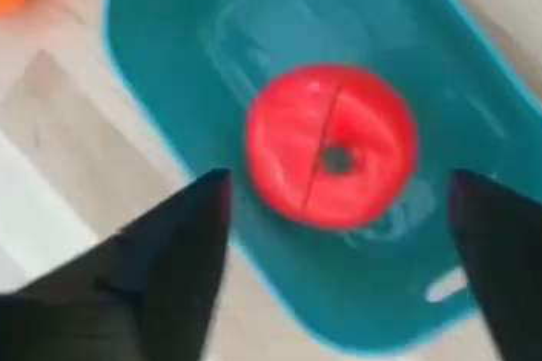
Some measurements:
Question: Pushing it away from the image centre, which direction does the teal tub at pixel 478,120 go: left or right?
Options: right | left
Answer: right

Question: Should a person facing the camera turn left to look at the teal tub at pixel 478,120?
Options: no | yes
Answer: yes

